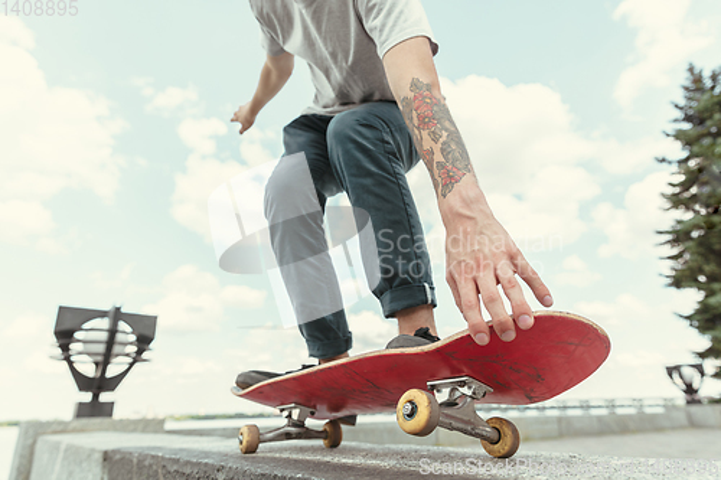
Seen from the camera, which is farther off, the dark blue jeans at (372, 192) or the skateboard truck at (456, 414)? dark blue jeans
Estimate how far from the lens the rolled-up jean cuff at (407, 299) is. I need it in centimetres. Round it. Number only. 78
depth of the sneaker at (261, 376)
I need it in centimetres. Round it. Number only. 97
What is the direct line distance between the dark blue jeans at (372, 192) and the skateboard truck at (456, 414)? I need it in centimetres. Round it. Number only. 41
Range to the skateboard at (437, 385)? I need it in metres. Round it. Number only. 0.66
